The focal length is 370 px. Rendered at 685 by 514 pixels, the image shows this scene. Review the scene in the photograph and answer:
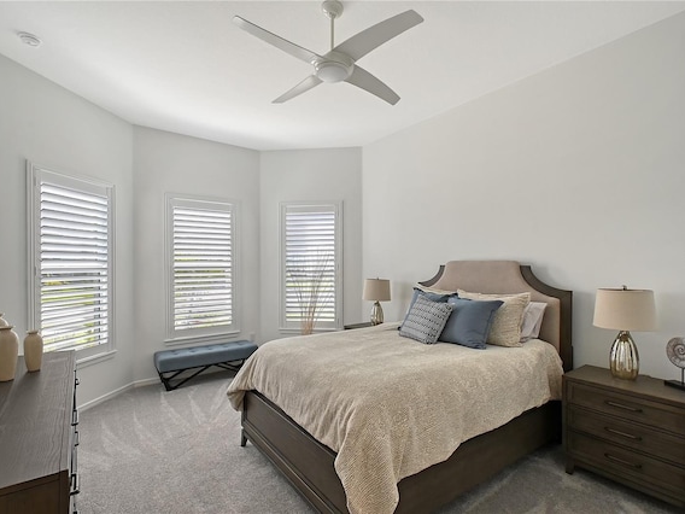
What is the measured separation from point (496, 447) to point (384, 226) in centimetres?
299

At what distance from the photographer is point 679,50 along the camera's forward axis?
2.48 m

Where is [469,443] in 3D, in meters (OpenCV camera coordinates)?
(0.74, 1.09, 2.17)

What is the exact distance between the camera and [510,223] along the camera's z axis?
345 cm

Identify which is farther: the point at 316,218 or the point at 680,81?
the point at 316,218

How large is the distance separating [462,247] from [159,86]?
328 centimetres

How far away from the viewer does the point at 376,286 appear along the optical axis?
441 centimetres

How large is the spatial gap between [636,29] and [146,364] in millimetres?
5583

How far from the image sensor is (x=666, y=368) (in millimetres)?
2504

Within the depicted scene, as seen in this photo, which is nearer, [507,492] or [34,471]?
[34,471]

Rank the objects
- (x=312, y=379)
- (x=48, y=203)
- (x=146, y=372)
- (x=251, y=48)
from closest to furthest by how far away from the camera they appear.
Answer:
(x=312, y=379) → (x=251, y=48) → (x=48, y=203) → (x=146, y=372)

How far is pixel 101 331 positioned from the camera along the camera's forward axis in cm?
392

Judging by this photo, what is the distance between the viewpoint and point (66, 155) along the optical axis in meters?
3.53

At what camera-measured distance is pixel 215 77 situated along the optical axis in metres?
3.23

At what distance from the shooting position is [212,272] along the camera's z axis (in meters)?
4.94

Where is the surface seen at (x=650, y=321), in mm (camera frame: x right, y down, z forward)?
(1895, 397, 2285)

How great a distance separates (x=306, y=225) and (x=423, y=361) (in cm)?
330

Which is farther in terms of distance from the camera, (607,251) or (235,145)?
(235,145)

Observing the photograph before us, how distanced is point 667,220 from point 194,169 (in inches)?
189

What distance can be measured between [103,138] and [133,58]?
1401mm

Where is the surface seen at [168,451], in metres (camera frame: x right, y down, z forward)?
(-1.32, 1.48, 2.83)

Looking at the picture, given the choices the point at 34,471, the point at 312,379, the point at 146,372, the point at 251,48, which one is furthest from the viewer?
the point at 146,372

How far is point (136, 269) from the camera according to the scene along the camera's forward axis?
4399 millimetres
